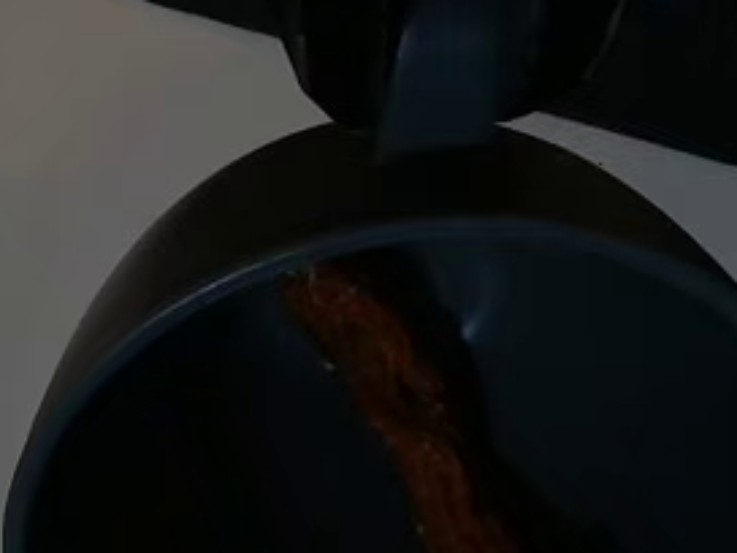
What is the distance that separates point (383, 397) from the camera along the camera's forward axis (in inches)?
7.45

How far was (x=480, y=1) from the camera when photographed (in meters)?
0.082

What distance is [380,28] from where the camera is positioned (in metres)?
0.082

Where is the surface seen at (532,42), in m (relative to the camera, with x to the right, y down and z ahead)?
(0.013, -0.019, 0.085)

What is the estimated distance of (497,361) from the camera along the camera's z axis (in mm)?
200

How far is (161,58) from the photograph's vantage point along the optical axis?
2.185 ft

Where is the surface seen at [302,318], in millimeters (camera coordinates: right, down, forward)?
(-12, 7, 187)

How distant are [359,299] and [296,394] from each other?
30 millimetres

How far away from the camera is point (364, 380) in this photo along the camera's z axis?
0.610 feet

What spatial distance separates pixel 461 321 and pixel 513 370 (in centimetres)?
1.3

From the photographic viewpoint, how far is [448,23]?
84 mm

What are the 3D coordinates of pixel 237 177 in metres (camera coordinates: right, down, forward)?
(-0.017, -0.013, 0.139)

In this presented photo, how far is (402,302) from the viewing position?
7.41 inches

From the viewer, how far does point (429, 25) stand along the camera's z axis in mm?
84
